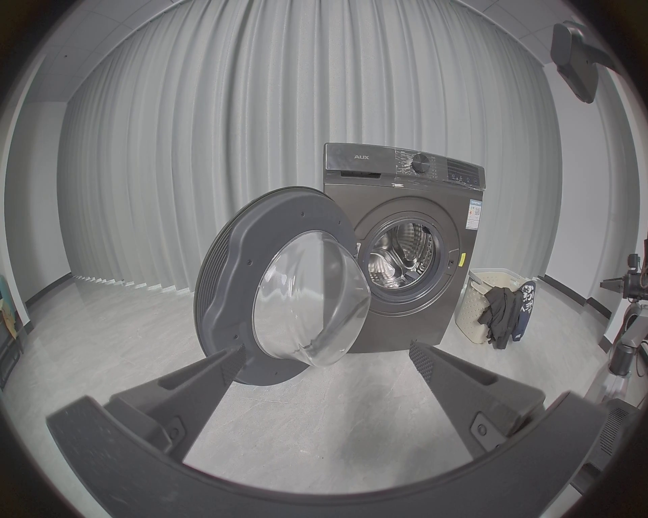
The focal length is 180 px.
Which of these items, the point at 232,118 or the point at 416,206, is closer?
the point at 416,206

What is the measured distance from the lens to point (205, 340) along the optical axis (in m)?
0.220

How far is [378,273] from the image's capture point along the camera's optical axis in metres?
0.886

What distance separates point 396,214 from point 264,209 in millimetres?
440

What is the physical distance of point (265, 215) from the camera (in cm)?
25.0

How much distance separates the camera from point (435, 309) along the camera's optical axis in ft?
2.145

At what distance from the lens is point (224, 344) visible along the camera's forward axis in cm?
23.3

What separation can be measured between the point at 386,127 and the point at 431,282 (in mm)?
891

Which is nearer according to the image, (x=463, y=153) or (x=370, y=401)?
(x=370, y=401)

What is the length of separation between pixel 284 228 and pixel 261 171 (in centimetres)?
87.2

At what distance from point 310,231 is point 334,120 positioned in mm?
921

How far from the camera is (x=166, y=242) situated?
1.052m

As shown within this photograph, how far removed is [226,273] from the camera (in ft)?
0.748

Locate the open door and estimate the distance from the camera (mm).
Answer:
[284, 283], 283 mm

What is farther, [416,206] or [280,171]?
[280,171]

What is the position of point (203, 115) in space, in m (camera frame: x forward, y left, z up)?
(0.771, 0.763, 0.912)

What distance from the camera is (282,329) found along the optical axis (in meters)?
0.280

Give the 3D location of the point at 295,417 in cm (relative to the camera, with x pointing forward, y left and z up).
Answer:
(47.4, 9.7, -55.5)
